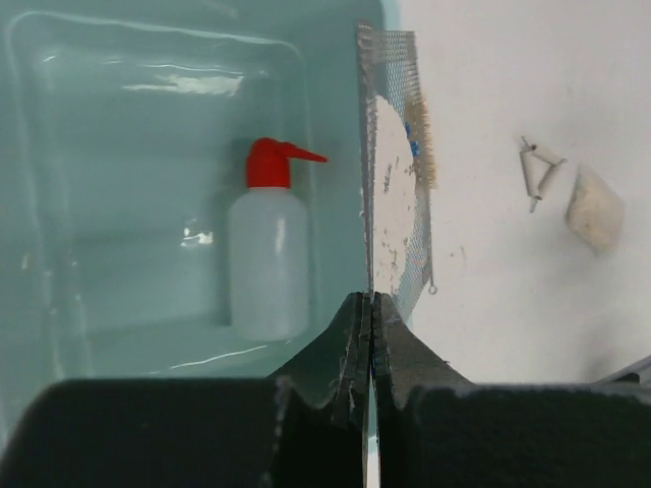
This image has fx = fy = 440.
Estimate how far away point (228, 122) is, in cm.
34.7
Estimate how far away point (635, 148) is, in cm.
64.8
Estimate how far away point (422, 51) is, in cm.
43.8
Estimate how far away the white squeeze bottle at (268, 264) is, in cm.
32.4
